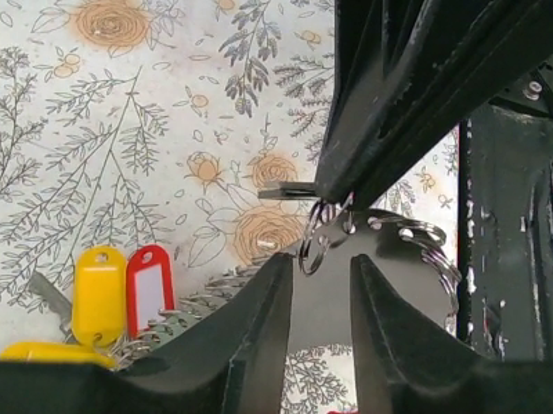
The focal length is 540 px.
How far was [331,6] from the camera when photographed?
38.8cm

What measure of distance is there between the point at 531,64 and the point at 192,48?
0.881 ft

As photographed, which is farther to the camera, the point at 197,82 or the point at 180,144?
the point at 197,82

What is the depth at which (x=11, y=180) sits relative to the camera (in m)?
0.27

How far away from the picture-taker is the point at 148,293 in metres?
0.26

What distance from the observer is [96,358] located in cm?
23.7

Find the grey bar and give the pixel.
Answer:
(317, 305)

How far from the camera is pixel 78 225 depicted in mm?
269

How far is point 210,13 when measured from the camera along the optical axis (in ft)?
1.18

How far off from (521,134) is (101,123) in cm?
27.2

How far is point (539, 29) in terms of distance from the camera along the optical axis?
3.78 inches

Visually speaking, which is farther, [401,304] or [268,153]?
[268,153]

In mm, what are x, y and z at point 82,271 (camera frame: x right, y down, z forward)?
(-87, 29, 252)

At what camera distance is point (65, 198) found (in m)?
0.28

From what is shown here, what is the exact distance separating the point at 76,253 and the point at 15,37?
141 millimetres

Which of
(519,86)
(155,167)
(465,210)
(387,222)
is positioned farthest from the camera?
(519,86)

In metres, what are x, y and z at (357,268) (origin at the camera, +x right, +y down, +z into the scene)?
(0.020, 0.015, 0.129)

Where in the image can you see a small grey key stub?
(279,191)
